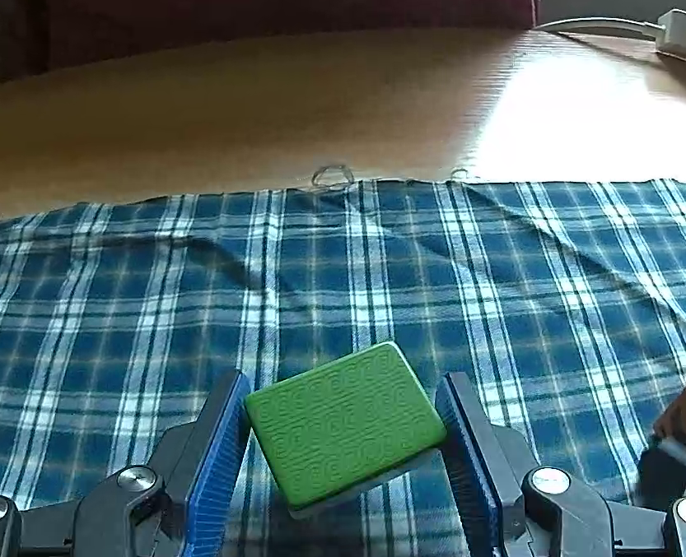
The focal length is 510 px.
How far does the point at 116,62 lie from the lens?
11.47 inches

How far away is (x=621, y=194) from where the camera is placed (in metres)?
0.187

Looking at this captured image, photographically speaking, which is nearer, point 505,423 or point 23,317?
point 505,423

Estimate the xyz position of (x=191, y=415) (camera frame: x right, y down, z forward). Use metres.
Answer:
(-0.041, 0.038, 0.131)

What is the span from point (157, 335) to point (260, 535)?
6.9 centimetres

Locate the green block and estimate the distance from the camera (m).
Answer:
[343, 424], 0.099 m

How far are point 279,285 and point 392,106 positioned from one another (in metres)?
0.120

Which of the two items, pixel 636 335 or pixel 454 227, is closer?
pixel 636 335

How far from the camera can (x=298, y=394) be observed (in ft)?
0.338

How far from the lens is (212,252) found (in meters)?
0.170

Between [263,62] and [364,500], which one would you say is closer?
[364,500]

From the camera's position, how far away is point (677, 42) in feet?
0.926

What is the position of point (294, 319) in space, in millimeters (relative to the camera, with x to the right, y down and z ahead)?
(-15, 12, 152)

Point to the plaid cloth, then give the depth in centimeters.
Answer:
[422, 269], 16.4 centimeters

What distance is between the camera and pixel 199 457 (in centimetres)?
8.3

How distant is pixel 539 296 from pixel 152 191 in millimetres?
152

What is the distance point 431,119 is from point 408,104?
18 millimetres

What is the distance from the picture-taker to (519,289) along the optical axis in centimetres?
15.7

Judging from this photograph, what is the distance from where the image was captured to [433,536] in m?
0.108
